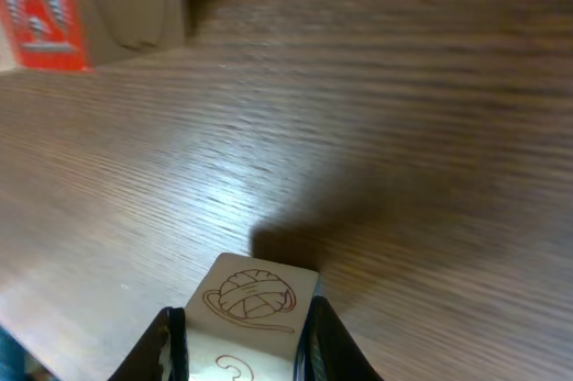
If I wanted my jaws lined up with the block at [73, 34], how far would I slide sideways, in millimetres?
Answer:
Just about 31 mm left.
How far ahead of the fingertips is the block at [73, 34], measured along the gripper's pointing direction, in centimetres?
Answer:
Around 0.6 cm to go.
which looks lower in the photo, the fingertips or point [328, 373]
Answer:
Point [328, 373] is lower in the photo.
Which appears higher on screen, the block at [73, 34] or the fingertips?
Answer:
In the image, the block at [73, 34] appears higher than the fingertips.
